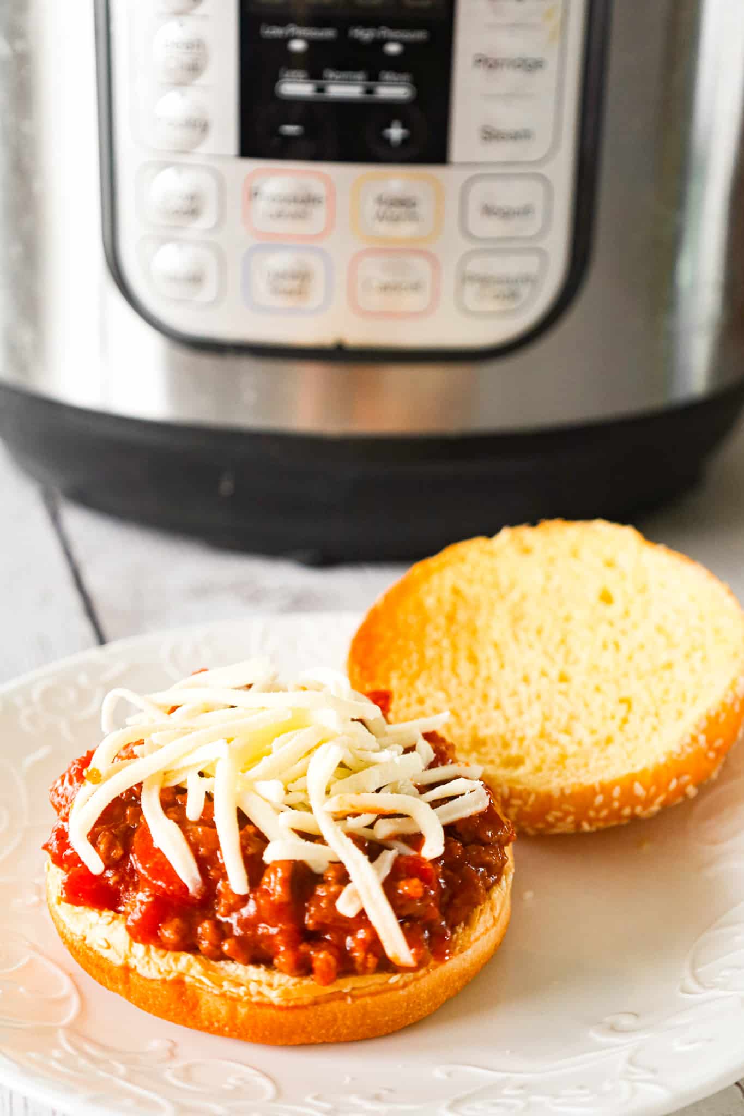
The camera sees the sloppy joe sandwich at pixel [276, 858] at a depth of 0.43 m.
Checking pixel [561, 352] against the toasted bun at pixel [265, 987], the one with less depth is the toasted bun at pixel [265, 987].
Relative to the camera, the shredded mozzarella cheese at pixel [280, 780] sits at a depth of 0.45 m.
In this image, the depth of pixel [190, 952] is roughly 0.44 m.
